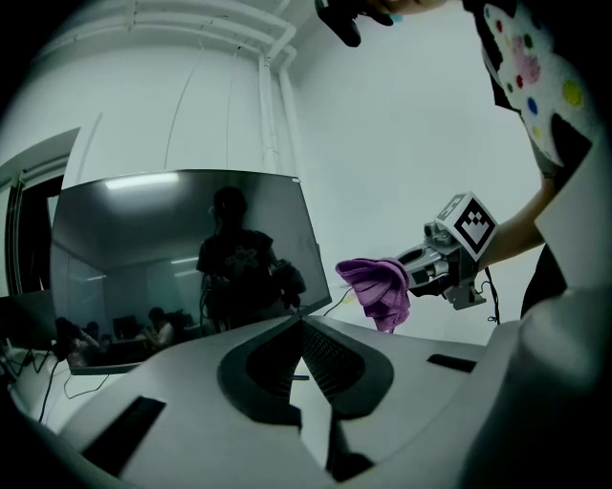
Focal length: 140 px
Seen from the camera, pixel x=176, y=218 lies at a depth of 216 millimeters.
Seen from the camera, pixel x=341, y=305 lies at a depth of 562 millimeters.
Seen from the camera, pixel x=303, y=223 lies at a depth of 383 millimeters.
Seen from the camera, pixel x=435, y=237 lies at a depth of 177 millimeters.
Seen from the camera, pixel x=374, y=207 lies at a depth of 741 millimeters.
Seen from the camera, pixel x=197, y=227 lies at a depth of 237 millimeters.
